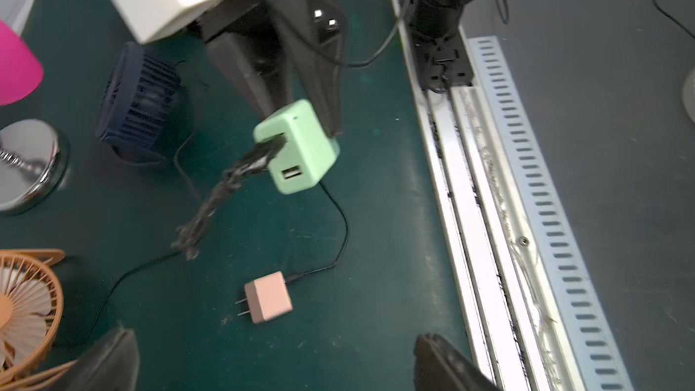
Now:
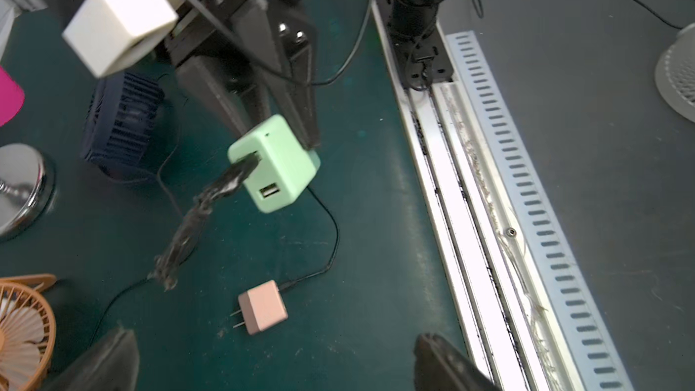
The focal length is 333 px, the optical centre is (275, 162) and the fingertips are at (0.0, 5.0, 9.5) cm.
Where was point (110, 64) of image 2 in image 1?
[155, 31]
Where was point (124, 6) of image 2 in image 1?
out of view
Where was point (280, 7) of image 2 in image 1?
out of view
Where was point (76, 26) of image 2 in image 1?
out of view
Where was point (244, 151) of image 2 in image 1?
[271, 132]
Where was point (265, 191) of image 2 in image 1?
[287, 173]
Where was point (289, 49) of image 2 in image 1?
[321, 35]
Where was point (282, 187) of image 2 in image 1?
[304, 170]
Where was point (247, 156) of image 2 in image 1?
[273, 137]
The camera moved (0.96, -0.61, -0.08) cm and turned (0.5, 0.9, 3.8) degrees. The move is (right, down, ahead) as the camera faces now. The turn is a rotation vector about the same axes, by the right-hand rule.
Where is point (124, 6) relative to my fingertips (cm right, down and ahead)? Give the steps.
In image 1: out of view, so can't triangulate
Depth ~ 11.9 cm
Right of the camera ~ -5.4 cm
Down from the camera ~ -5.2 cm
Offset = (right, down, depth) - fingertips = (-5.4, -5.2, 11.9) - (0.0, 5.0, 9.5) = (-5.4, -10.2, 2.4) cm
Would closing now pinch that exact spot? no
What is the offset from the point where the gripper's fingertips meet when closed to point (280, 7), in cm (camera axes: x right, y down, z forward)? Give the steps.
In image 1: out of view, so can't triangulate
Depth ~ 18.6 cm
Right of the camera ~ 0.3 cm
Down from the camera ~ -8.1 cm
Offset = (right, down, depth) - fingertips = (0.3, -8.1, 18.6) - (0.0, 5.0, 9.5) = (0.3, -13.1, 9.1) cm
Would closing now pinch that exact spot? no
